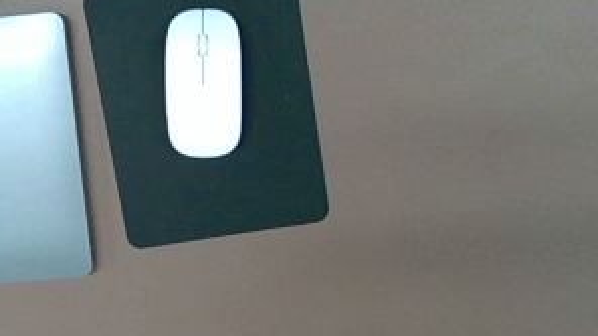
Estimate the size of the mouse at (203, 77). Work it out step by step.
Actual span ≈ 11.2 cm
Opposite edges: (203, 9), (203, 156)
Span in the image = 156 − 9 = 147 px
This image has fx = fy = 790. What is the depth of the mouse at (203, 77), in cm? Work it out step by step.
Distance from the camera = focal length × actual span ÷ span in the image = 790 × 11.2 ÷ 147 = 60.2 cm
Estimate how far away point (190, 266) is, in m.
0.638
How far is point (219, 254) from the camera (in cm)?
63.4
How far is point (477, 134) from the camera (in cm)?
60.5
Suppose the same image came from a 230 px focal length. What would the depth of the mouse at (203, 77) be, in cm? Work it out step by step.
Distance from the camera = focal length × actual span ÷ span in the image = 230 × 11.2 ÷ 147 = 17.5 cm
